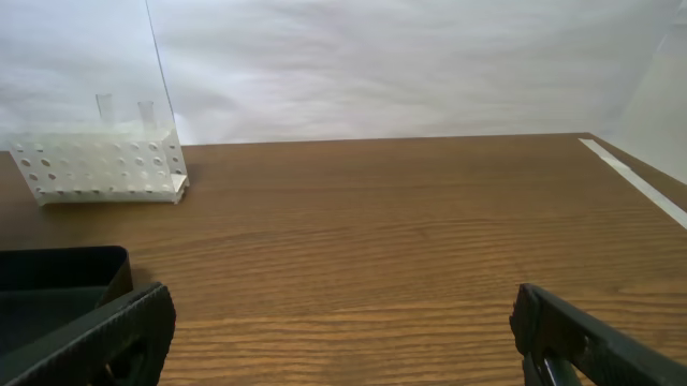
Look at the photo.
(1) Estimate the real-world distance between pixel (41, 241) and pixel (624, 98). Use inches.
Solution: 35.9
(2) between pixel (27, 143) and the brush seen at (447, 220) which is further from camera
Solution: not found
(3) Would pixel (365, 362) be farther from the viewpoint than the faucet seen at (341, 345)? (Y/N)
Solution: not in frame
(4) Range to the white wall seen at (408, 64), in inches?
Solution: 22.3
(5) Find a black tray and give the pixel.
Solution: (54, 279)
